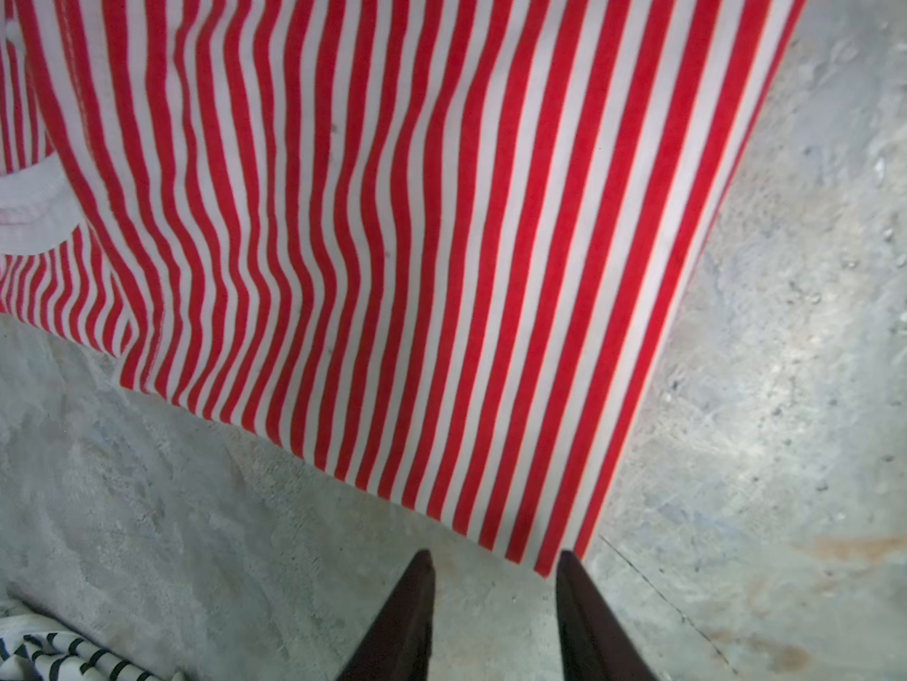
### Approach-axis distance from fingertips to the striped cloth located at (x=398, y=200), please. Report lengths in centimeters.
To be level with the striped cloth located at (x=398, y=200), the gripper must still advance 6.4 centimetres.

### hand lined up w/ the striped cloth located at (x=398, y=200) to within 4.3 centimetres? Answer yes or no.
no

